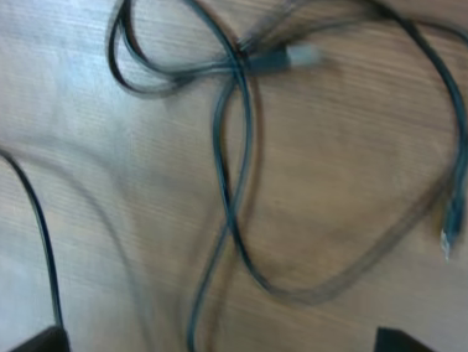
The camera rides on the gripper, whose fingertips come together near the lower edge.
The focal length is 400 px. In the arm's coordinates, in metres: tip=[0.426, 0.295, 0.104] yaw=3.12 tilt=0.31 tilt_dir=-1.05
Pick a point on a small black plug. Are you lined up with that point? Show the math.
Small black plug: pixel (456, 207)
Where the gripper would land: (264, 234)
Error right in the image ≈ 0.087 m
Error up in the image ≈ 0.017 m
Image right, in the arm's axes = (cos(yaw), sin(yaw)) = (cos(3.12), sin(3.12)) = (-1.000, 0.022)
Image up, in the arm's axes = (-sin(yaw), cos(yaw)) = (-0.022, -1.000)
Move = error right * image right + error up * image up = 0.087 * (-1.000, 0.022) + 0.017 * (-0.022, -1.000) = (-0.087, -0.015) m
Goal = tip + move = (0.426, 0.295) + (-0.087, -0.015) = (0.339, 0.280) m
Distance to move = sqrt((-0.087)^2 + (-0.015)^2) = 0.088 m
Lined up (within 0.02 m)? 0.088 >= 0.02, so no
